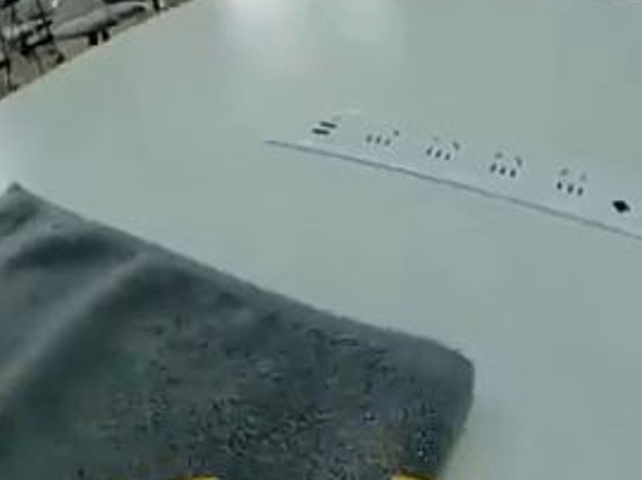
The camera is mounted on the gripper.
**Question:** how far apart the spot at pixel [547, 354] and the spot at pixel [426, 380]
(Unit: cm)
**Answer:** Around 5.4 centimetres

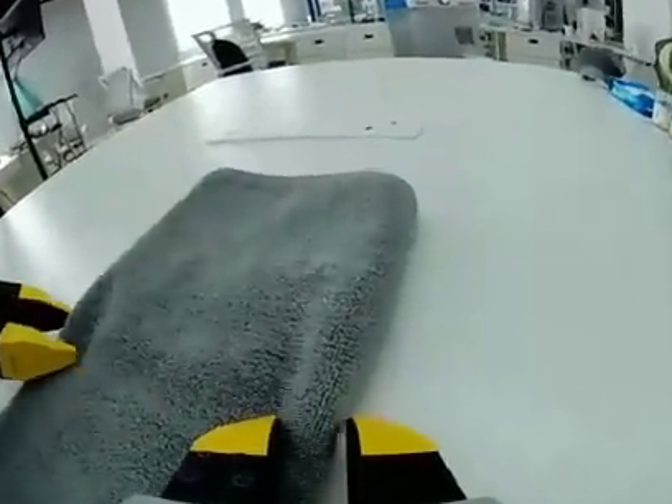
**Question:** how far apart the spot at pixel [369, 5] and the spot at pixel [356, 310]
(Unit: cm)
**Answer:** Around 629.3 centimetres

